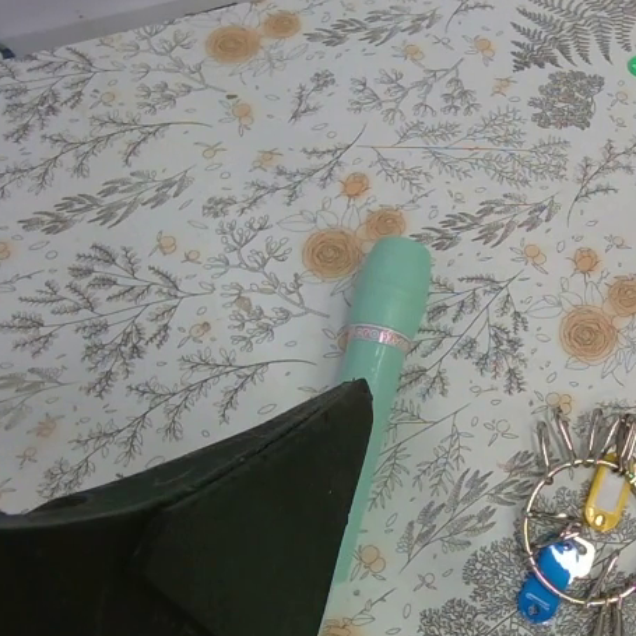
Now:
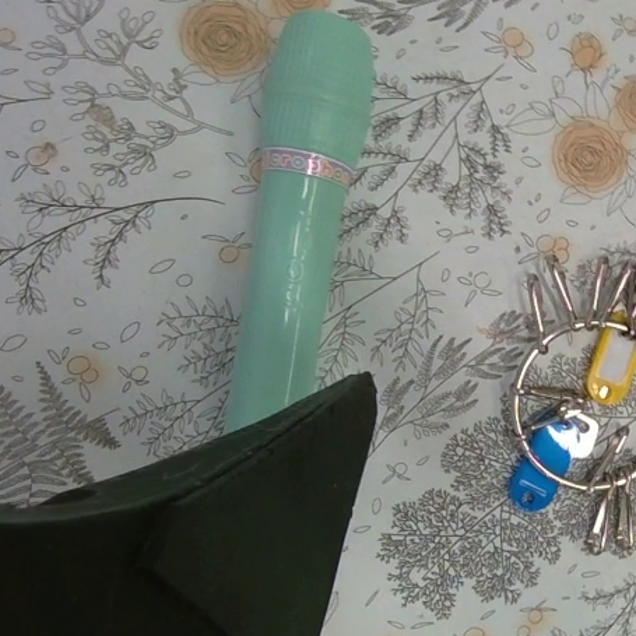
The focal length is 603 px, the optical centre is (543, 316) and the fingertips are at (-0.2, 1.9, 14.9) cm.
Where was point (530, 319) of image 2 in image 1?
[540, 457]
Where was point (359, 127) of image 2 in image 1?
[418, 312]
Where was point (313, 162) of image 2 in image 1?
[384, 334]
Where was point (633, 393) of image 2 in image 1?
[624, 522]
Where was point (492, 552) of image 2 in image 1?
out of view
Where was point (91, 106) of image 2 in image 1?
[237, 298]
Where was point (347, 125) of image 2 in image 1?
[410, 309]
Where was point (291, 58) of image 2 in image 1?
[376, 265]
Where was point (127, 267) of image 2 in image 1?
[243, 409]
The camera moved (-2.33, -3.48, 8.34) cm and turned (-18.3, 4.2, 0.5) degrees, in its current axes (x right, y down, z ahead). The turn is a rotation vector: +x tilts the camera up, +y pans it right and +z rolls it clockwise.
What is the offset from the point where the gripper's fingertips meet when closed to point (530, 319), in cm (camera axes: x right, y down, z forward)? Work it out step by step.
In image 1: (540, 457)
Lens distortion: small
Corrected for the turn = (540, 457) rotated by (18.3, -4.2, -0.5) degrees = (496, 262)
Disparity in y = 262 - 319 = -57 px
Pixels from centre = 262 - 316 = -54 px
Depth = (focal length * move down - pixels from centre * move ahead) / disparity = (603 * (-3.48) - (-54) * 8.34) / (-57) = (-2098.44 - (-450.36)) / (-57) = -1648.08 / (-57) = 28.9 cm
Right of the camera = (x - centre x) * depth / focal length = (530 - 543) * 28.9 / 603 = -0.6 cm
Down from the camera = (y - centre y) * depth / focal length = (319 - 316) * 28.9 / 603 = 0.1 cm
Offset = (right, down, depth) - fingertips = (-0.6, 0.1, 28.9) - (-0.2, 1.9, 14.9) = (-0.4, -1.8, 14.0) cm
Would closing now pinch that exact spot? no
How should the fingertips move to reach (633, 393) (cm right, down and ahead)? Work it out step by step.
In image 1: (624, 522)
Lens distortion: small
Corrected for the turn = (624, 522) rotated by (18.3, -4.2, -0.5) degrees = (577, 321)
Disparity in y = 321 - 393 = -72 px
Pixels from centre = 321 - 316 = 5 px
Depth = (focal length * move down - pixels from centre * move ahead) / disparity = (603 * (-3.48) - 5 * 8.34) / (-72) = (-2098.44 - 41.7) / (-72) = -2140.14 / (-72) = 29.7 cm
Right of the camera = (x - centre x) * depth / focal length = (633 - 543) * 29.7 / 603 = 4.4 cm
Down from the camera = (y - centre y) * depth / focal length = (393 - 316) * 29.7 / 603 = 3.8 cm
Offset = (right, down, depth) - fingertips = (4.4, 3.8, 29.7) - (-0.2, 1.9, 14.9) = (4.6, 1.9, 14.8) cm
Would closing now pinch that exact spot? no
